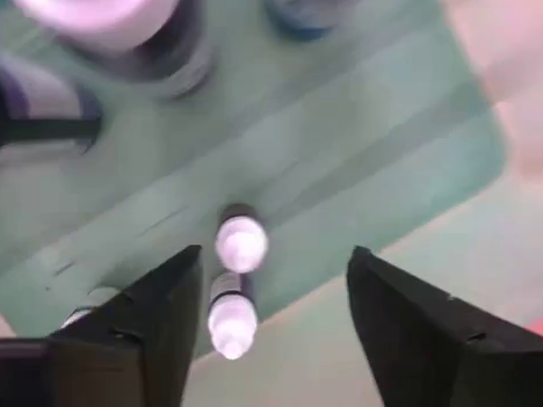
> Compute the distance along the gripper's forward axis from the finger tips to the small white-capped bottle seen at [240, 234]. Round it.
~2 cm
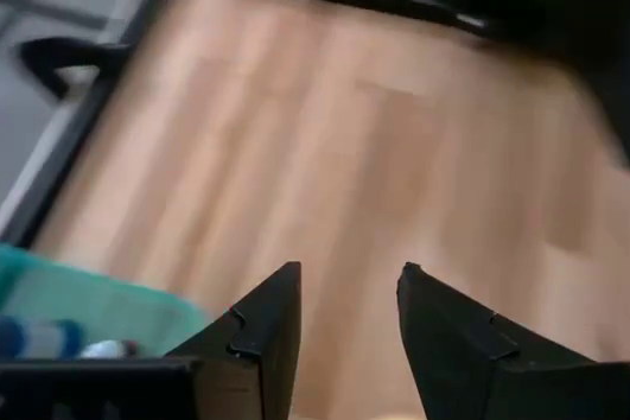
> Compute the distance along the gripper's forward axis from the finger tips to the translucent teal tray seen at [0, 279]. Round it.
~17 cm
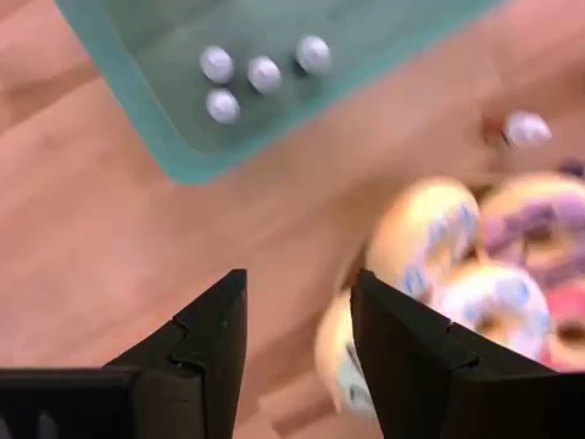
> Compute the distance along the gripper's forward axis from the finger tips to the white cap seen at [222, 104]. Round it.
~14 cm
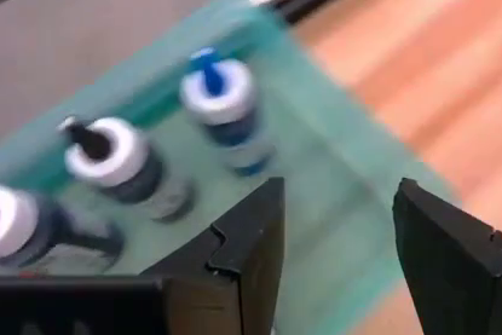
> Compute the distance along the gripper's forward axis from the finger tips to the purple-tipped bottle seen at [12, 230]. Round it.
~4 cm
